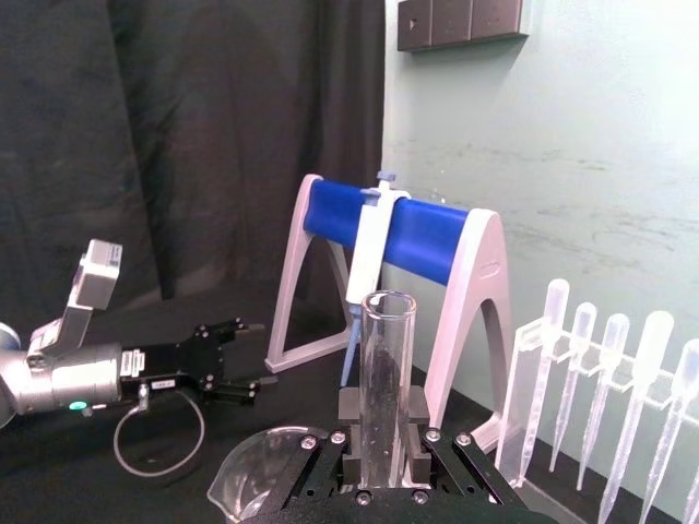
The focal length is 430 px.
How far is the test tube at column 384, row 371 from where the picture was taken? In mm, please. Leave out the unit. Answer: 130
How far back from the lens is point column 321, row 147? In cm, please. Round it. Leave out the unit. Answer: 90
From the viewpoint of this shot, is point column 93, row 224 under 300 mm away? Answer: no
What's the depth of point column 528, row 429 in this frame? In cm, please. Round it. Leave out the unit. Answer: 38
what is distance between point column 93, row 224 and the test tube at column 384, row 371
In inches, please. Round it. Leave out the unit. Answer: 30
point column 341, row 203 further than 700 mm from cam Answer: no
